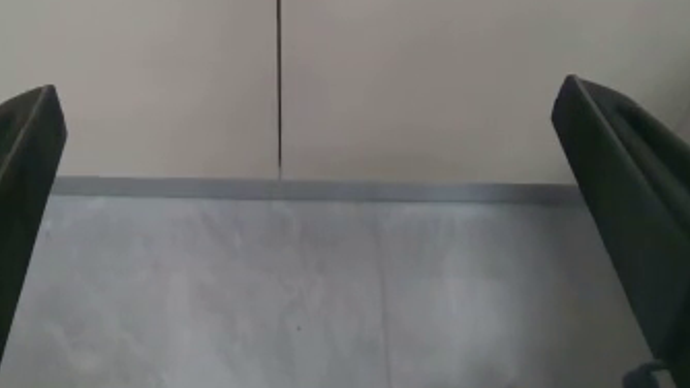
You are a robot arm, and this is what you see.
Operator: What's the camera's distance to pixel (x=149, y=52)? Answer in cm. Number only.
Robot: 58.9
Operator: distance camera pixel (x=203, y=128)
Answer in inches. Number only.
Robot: 26.7
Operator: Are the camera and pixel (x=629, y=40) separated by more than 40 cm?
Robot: Yep
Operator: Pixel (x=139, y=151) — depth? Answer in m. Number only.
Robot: 0.697
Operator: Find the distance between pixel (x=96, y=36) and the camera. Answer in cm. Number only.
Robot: 56.8
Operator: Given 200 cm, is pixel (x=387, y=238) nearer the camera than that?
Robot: Yep
